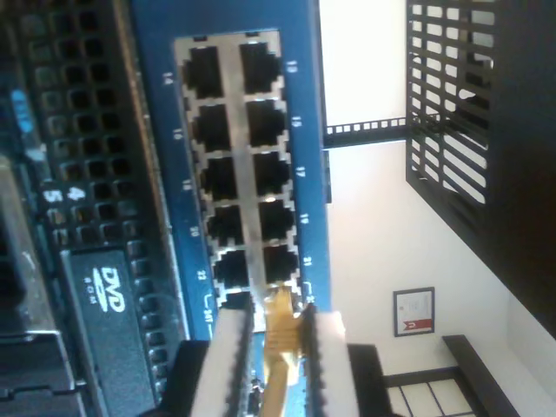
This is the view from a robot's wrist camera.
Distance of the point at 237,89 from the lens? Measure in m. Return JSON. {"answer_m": 0.136}
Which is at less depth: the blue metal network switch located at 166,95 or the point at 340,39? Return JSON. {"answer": "blue metal network switch located at 166,95"}
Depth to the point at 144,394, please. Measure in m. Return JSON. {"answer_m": 0.155}
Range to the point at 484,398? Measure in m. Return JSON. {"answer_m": 3.490}
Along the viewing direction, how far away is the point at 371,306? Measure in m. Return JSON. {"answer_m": 3.729}
